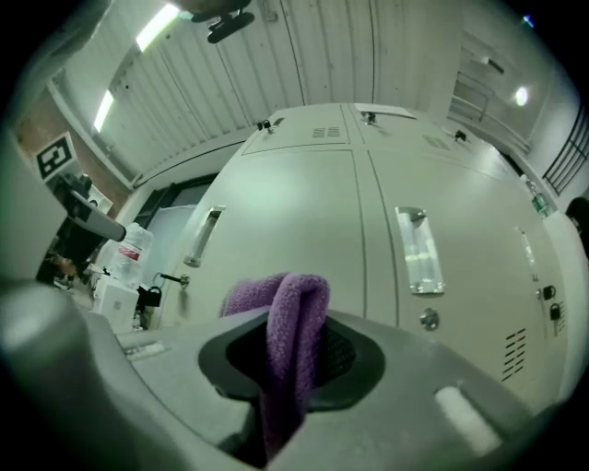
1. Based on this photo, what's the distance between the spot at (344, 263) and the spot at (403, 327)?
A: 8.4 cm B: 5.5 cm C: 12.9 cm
A
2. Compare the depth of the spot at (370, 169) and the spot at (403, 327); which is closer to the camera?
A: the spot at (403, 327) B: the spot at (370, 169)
A
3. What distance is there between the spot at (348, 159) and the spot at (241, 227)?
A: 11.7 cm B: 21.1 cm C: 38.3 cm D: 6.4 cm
B
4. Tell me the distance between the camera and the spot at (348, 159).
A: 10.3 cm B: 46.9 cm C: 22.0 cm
C
